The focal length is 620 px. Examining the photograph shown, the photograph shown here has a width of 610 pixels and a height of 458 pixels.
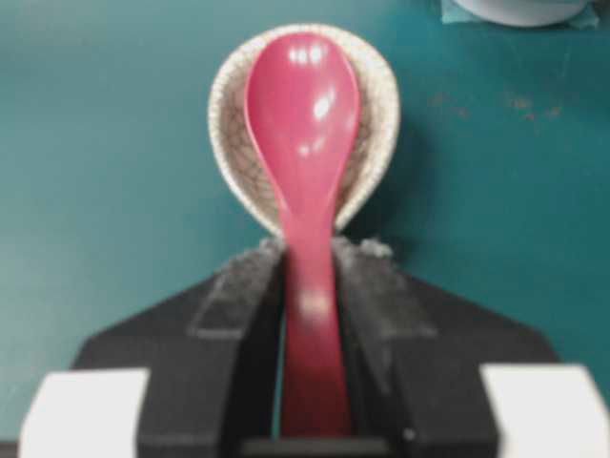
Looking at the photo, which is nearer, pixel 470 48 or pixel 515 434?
pixel 515 434

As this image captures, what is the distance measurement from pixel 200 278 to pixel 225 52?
0.366 ft

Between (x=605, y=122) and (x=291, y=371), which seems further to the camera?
(x=605, y=122)

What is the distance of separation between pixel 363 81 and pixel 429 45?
0.066 metres

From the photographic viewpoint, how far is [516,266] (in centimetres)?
19.6

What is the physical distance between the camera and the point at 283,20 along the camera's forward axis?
0.273 metres

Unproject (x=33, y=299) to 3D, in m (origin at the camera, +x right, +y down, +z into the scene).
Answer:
(-0.085, 0.020, 0.198)

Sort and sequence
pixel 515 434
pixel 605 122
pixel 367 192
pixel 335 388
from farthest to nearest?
pixel 605 122 → pixel 367 192 → pixel 335 388 → pixel 515 434

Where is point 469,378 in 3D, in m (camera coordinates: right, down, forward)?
(0.022, 0.018, 0.080)

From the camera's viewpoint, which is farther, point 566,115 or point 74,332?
point 566,115

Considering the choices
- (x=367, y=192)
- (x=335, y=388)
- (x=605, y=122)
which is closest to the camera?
(x=335, y=388)

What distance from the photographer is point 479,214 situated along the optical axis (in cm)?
20.8

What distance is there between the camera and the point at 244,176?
0.188m

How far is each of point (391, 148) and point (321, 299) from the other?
5.9 cm

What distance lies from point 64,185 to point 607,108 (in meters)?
0.204

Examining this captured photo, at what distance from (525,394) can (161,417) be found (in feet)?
0.145

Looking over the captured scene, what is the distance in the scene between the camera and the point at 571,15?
25.9 centimetres

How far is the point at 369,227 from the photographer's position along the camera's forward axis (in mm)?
207

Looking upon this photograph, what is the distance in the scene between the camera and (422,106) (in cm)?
23.8

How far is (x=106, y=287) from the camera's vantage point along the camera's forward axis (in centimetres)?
19.9

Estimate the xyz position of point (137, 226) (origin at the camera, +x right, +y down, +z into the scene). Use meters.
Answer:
(-0.056, -0.004, 0.212)

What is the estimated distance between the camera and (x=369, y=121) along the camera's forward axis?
0.202 meters

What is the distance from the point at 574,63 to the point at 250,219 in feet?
0.483
